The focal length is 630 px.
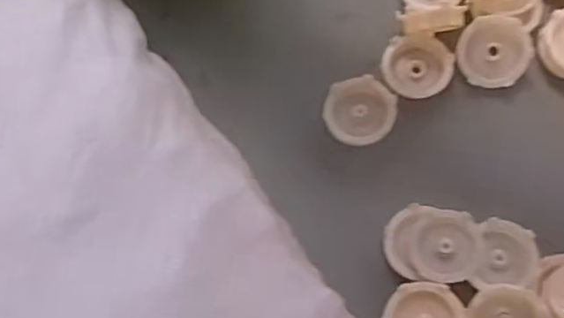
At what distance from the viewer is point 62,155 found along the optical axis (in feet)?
1.01

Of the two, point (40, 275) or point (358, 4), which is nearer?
point (40, 275)

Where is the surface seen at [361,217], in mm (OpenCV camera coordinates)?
(63, 47, 503)

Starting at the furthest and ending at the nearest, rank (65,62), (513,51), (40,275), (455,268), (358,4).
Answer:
1. (358,4)
2. (513,51)
3. (455,268)
4. (65,62)
5. (40,275)

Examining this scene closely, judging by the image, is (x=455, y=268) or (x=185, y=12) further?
(x=185, y=12)

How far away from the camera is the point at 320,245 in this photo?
1.596 ft

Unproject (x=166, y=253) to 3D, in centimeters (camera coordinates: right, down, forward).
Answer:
(-5.4, 4.4, 29.8)

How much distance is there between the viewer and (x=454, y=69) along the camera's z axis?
0.54 metres

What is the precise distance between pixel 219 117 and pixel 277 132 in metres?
0.06

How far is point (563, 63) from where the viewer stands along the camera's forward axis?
1.709 feet

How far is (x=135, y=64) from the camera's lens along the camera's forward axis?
1.255 ft

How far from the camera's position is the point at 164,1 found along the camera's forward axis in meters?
0.59

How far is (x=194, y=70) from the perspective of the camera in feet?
1.96

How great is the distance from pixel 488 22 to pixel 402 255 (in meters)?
0.21

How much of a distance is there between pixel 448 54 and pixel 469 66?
0.02 m

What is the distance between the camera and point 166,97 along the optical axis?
38.7 centimetres

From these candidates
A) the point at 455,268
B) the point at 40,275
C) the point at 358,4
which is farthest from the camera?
the point at 358,4

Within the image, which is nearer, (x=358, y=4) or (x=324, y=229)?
(x=324, y=229)

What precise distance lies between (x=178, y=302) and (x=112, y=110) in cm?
11.3

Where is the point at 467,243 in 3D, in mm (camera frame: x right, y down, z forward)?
(142, 65, 479)

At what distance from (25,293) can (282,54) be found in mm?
385

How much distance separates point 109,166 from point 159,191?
0.087ft

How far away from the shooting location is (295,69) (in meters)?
0.60
